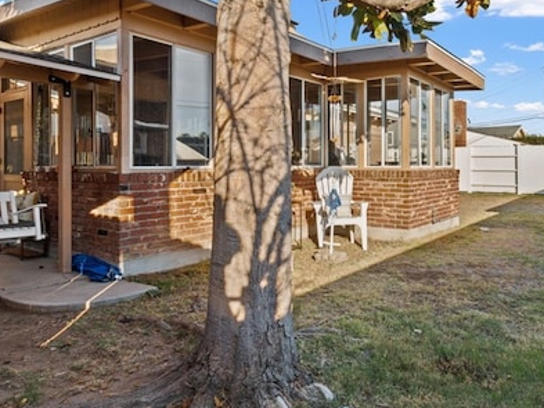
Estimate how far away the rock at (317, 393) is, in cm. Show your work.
Opposite edges: (299, 391), (334, 393)
True size ≈ 20.1 cm
Size in pixels = √((334 − 299)² + (393 − 391)²) = 35 px
Focal length ≈ 510 px
Distance = focal length × true size / size in pixels = 510 × 20.1 / 35 = 292.9 cm
